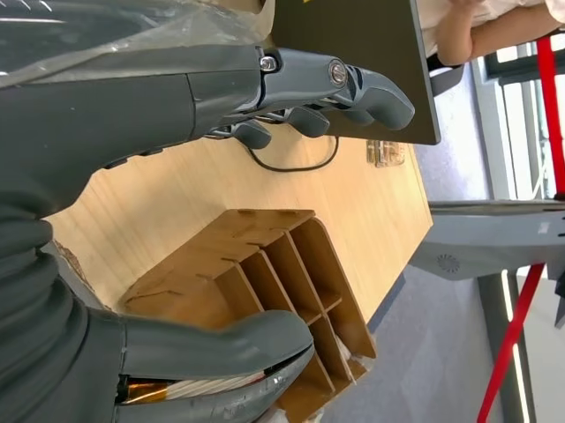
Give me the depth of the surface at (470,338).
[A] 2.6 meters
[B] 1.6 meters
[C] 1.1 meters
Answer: [A]
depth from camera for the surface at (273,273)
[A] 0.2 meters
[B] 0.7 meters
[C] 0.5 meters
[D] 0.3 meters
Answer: [D]
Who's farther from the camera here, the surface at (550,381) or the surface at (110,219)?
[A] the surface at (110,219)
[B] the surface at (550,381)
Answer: [B]
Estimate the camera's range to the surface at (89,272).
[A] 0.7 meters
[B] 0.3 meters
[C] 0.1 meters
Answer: [B]
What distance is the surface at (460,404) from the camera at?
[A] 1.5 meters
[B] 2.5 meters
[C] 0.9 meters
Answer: [B]
